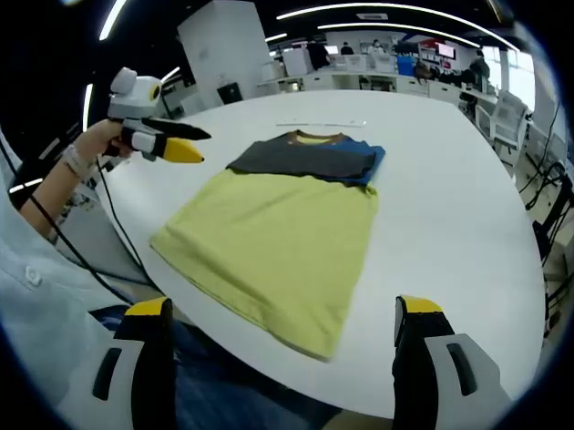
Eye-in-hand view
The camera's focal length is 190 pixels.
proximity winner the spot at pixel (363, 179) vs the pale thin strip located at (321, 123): the spot at pixel (363, 179)
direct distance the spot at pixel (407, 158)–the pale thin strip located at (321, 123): 30.2 cm
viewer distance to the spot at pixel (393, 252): 20.6 cm
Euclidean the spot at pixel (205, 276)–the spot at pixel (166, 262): 9.8 cm
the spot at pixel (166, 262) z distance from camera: 27.6 cm
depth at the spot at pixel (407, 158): 33.3 cm
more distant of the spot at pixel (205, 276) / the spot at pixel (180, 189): the spot at pixel (180, 189)
